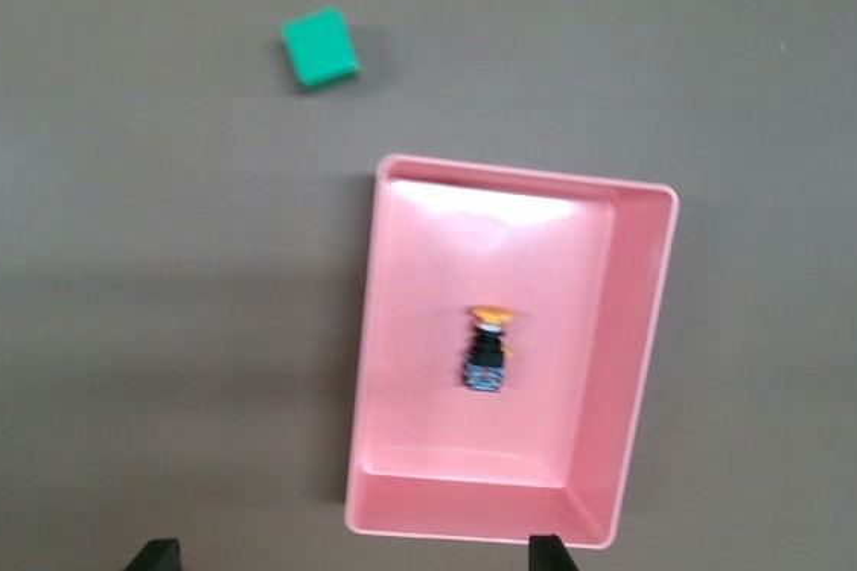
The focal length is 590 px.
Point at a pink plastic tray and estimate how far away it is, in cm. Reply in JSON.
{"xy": [454, 462], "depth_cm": 61.9}
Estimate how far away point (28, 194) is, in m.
0.547
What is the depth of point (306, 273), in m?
0.574
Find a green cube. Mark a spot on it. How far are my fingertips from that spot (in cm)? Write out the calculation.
Where the fingertips would meet: at (356, 545), depth ≈ 16.4 cm
Green cube: at (318, 38), depth ≈ 48.5 cm
Forward = object depth - fingertip depth = 48.5 - 16.4 = 32.1 cm
Right of the fingertips ≈ -5.2 cm
Down from the fingertips ≈ -30.2 cm
Distance = √(forward² + right² + down²) = √(32.1² + (-5.2)² + (-30.2)²) = 44.4 cm
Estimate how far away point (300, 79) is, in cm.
53.7
